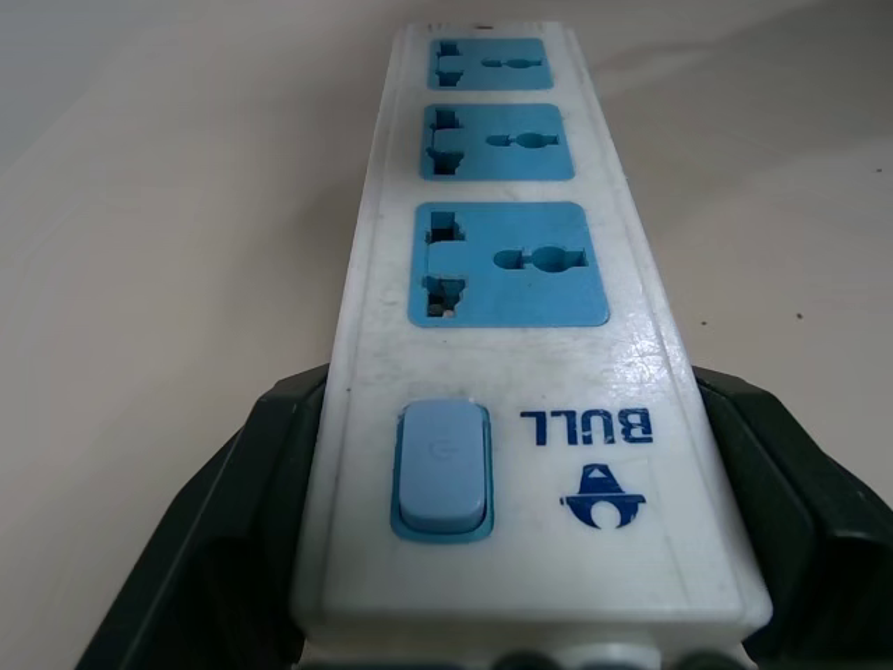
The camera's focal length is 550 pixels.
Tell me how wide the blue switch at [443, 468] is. 0.5 inches
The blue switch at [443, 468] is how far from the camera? 2.7 inches
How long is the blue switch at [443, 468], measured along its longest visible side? 0.7 inches
